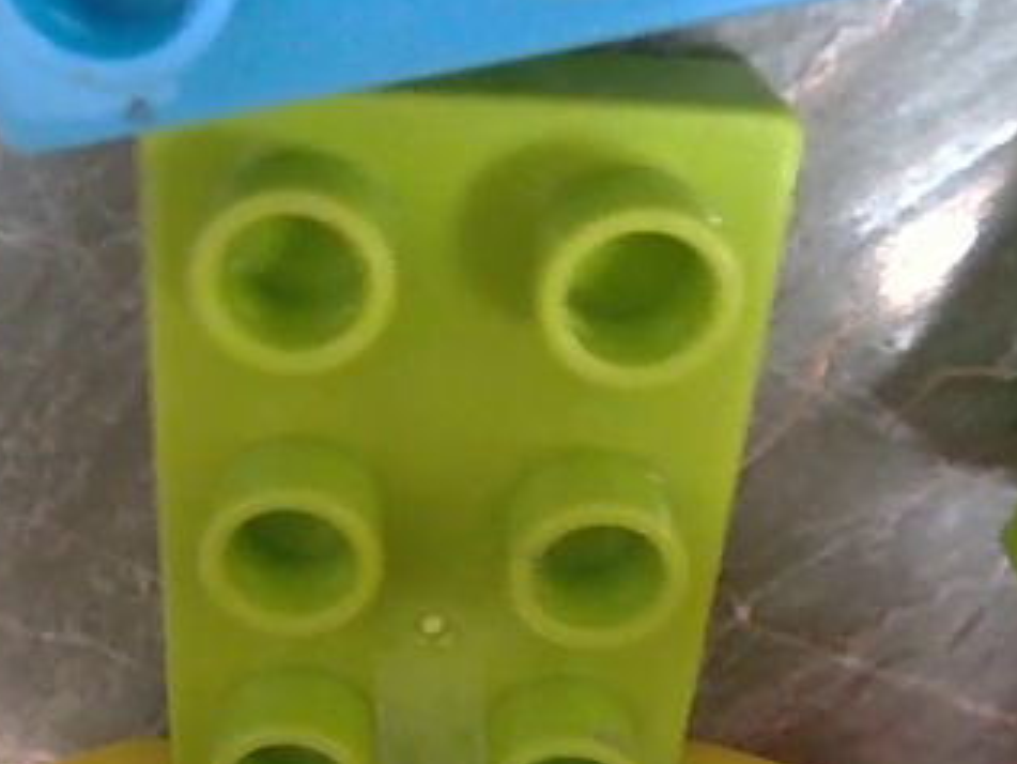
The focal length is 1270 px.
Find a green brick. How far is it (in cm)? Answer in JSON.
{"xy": [460, 316], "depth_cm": 6.3}
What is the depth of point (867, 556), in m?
0.082
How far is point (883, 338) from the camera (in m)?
0.075
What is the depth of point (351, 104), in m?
0.057
